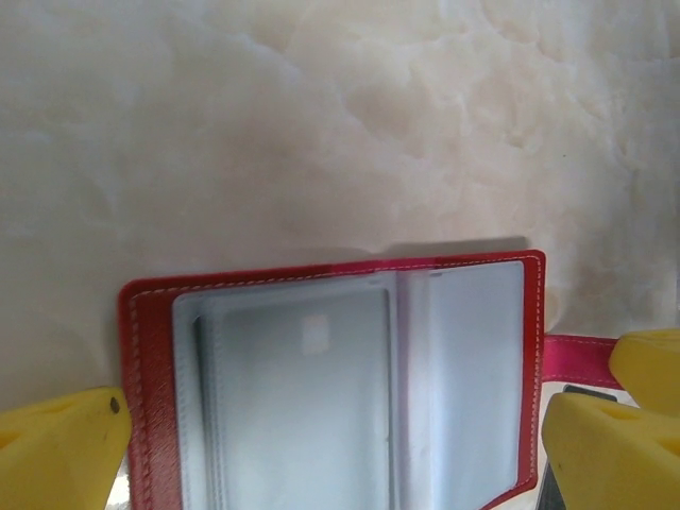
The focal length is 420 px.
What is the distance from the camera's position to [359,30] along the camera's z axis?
132 mm

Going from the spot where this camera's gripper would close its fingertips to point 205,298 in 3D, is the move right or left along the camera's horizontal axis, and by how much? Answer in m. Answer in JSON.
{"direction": "left", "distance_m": 0.034}

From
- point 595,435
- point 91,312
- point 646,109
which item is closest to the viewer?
point 595,435

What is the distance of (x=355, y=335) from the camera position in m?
0.131

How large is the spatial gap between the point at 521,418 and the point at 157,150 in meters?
0.170

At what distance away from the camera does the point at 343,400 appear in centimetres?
12.9

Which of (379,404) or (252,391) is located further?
(379,404)

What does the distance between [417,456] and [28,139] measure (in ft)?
0.481

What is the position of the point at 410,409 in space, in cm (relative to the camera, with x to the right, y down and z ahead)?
(2.7, 5.2, 14.3)

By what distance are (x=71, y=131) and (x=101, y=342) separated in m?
0.050

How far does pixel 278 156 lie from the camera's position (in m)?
0.120

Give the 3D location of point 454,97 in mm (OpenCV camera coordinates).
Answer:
(45, -60, 154)

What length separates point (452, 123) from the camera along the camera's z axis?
6.06 inches

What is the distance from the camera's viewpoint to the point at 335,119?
0.129 m

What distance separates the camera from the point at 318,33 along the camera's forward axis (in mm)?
125

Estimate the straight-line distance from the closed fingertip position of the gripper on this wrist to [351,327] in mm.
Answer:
39

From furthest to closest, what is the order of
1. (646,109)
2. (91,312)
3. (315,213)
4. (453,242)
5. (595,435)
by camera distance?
(646,109)
(453,242)
(315,213)
(91,312)
(595,435)

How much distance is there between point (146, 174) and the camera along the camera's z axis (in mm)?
103

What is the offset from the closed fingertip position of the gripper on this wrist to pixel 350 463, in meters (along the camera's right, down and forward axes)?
(0.005, 0.031, 0.039)

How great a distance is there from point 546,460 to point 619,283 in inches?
4.00

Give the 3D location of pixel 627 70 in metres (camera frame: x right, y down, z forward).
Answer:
(0.153, -0.097, 0.214)

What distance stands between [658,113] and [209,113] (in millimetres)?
253

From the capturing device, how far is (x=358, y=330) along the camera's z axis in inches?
5.17

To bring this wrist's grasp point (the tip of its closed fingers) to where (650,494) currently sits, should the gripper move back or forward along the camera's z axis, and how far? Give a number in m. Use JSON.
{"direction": "back", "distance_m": 0.029}

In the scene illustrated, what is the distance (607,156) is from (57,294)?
24.0 cm

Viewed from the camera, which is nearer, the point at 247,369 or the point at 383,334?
the point at 247,369

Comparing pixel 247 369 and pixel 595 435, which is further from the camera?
pixel 247 369
